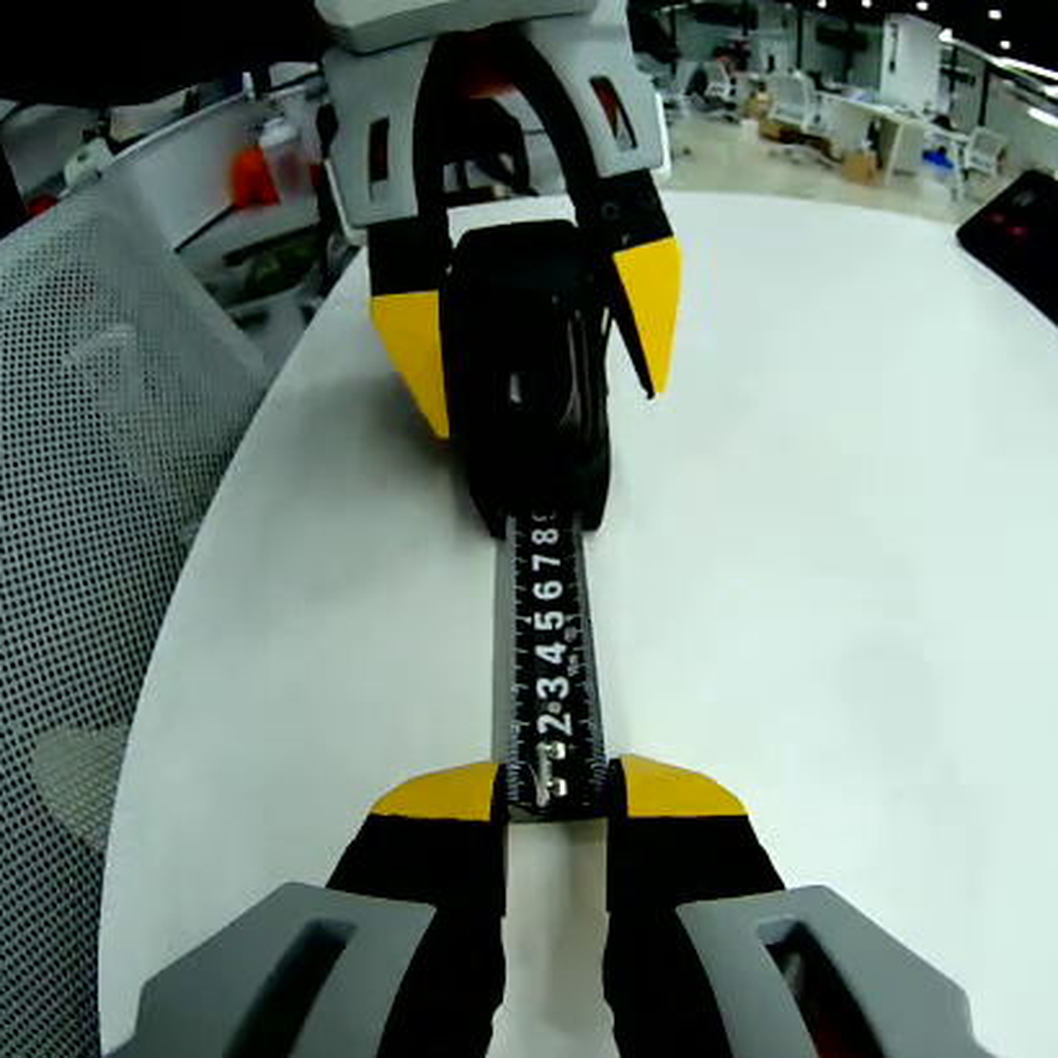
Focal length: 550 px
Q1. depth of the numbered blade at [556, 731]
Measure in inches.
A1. Approximately 5 in.

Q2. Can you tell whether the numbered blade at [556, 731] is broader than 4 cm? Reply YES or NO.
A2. NO

